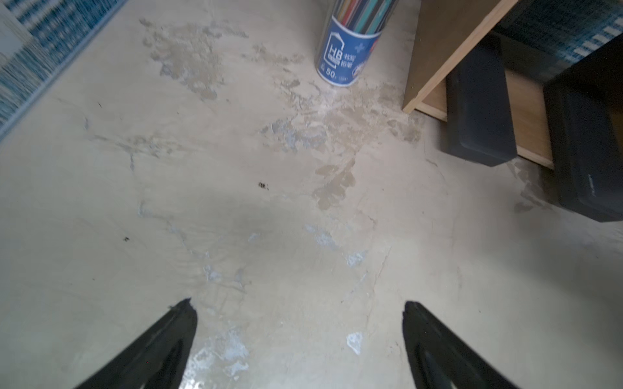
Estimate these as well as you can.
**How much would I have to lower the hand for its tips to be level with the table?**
Roughly 0.121m.

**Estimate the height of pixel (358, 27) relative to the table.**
Roughly 0.078m.

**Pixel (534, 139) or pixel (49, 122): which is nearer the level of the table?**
Pixel (49, 122).

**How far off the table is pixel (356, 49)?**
Roughly 0.057m.

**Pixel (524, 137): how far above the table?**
Roughly 0.022m.

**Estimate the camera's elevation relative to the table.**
Roughly 0.226m.

